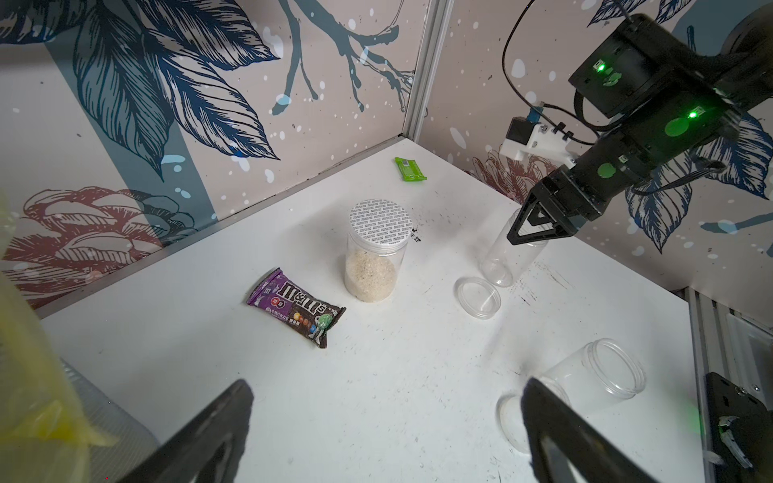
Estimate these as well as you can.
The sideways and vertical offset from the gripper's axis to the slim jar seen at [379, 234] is 0.006 meters to the left and 0.061 meters down.
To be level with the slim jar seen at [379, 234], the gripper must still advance 0.236 meters.
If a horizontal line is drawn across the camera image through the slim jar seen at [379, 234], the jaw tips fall below it.
